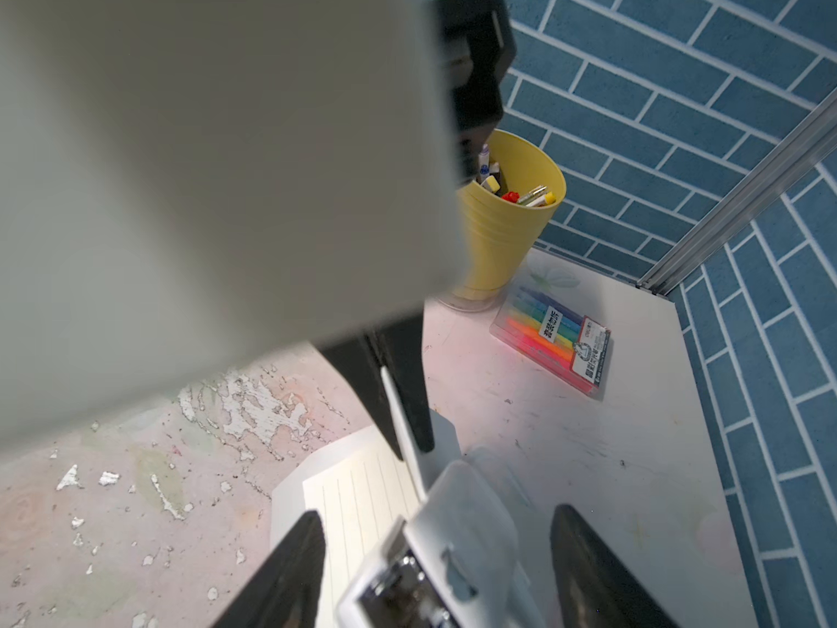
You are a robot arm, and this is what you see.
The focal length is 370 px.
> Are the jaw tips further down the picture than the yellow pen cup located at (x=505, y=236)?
yes
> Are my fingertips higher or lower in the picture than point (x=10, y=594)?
higher
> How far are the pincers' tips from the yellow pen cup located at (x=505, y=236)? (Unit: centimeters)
28.7 centimeters
